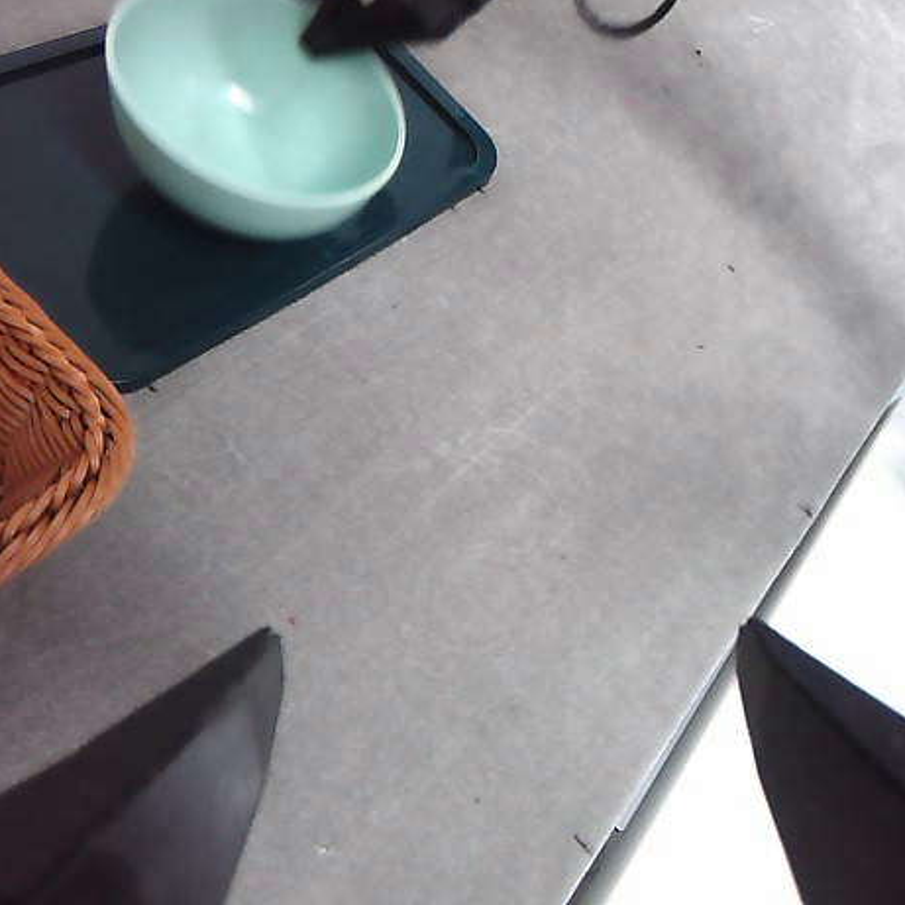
Q: Hey, how would you shift the bowl located at (266, 138) so it ends up where the tray located at (12, 140) is? Use the camera's left/right, up/down and forward/back.
1. 3.8 inches to the left, 0.5 inches down, 1.5 inches back 2. 3.8 inches to the right, 0.5 inches down, 1.5 inches back
A: 1. 3.8 inches to the left, 0.5 inches down, 1.5 inches back
Q: What horizontal direction in the frame should the brown woven wicker basket located at (2, 428) be shifted so that it lines up with the gripper?
1. left 2. right
A: 2. right
Q: Which is it in the photo: is the bowl located at (266, 138) up or down from the brown woven wicker basket located at (2, 428)?
1. down 2. up
A: 2. up
